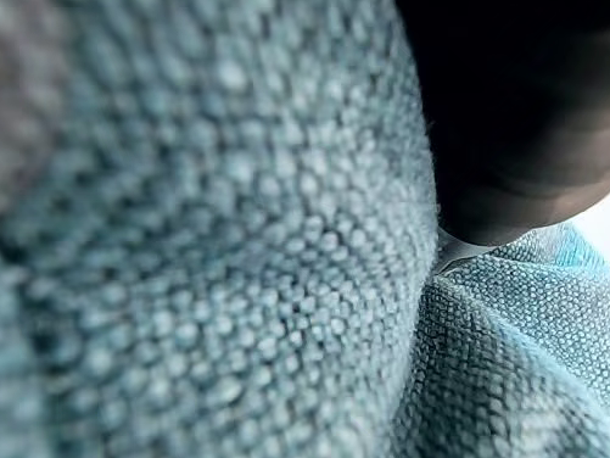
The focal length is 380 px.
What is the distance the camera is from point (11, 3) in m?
0.042

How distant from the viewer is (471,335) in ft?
0.228

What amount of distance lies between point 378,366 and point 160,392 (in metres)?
0.035

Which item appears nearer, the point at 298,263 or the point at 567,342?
the point at 298,263

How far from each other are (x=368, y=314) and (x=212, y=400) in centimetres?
2.7

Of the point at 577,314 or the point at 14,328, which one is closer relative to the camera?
the point at 14,328

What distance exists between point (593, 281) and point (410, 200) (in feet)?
0.207

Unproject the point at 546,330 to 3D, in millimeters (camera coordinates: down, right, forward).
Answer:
(23, 55, 82)

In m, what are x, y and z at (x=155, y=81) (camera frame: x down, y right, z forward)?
(-0.017, -0.017, 0.046)

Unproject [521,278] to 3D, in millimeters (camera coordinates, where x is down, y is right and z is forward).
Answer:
(12, 54, 90)

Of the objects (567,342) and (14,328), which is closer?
(14,328)

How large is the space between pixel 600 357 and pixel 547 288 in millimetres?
18

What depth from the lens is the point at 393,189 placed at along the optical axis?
62mm

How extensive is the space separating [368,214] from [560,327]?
0.059 meters

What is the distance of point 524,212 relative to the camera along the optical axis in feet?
0.218

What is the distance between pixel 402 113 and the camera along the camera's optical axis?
0.060 m

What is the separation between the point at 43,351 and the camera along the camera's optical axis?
0.048 meters

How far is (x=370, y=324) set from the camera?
0.209 ft

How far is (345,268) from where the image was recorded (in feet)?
0.197

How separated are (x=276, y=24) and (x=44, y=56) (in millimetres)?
25

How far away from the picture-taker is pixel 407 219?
0.065m
